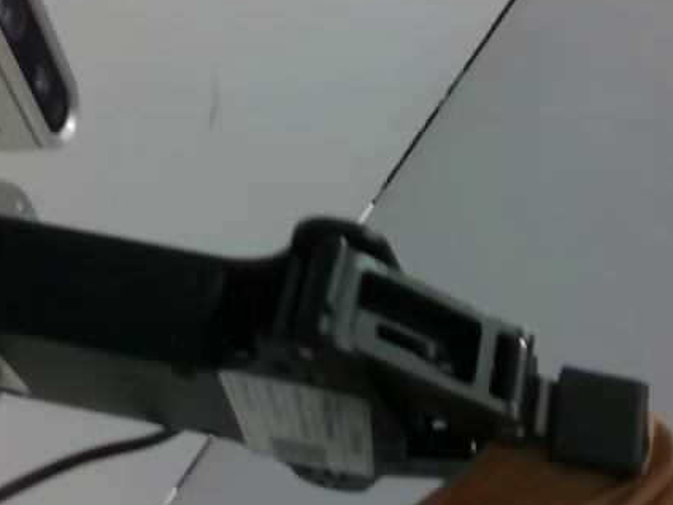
Prompt: For the log: distance between the point at (80, 21) and the point at (86, 2) in millimetres?
Response: 14 mm

Prompt: Q: distance between the point at (462, 107) and the point at (223, 488) in millimetres?
Response: 372 mm

Prompt: What's the depth to the point at (80, 21) in millimetres?
Response: 654 mm

Prompt: Find the distance between the point at (202, 86) and the camera. Report lengths in millimetres.
Response: 712 mm

